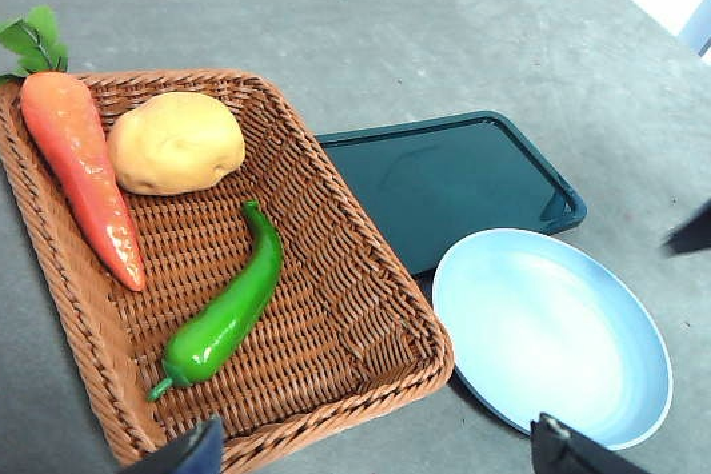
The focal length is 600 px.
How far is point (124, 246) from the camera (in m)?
0.369
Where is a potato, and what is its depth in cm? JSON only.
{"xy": [176, 143], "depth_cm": 39.2}
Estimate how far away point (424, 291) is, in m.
0.473
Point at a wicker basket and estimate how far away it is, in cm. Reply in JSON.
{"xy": [342, 326], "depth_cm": 41.2}
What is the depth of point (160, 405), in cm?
34.4
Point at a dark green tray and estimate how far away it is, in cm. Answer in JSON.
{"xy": [450, 178], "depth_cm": 56.5}
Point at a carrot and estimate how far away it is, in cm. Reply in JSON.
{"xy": [80, 172], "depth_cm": 36.2}
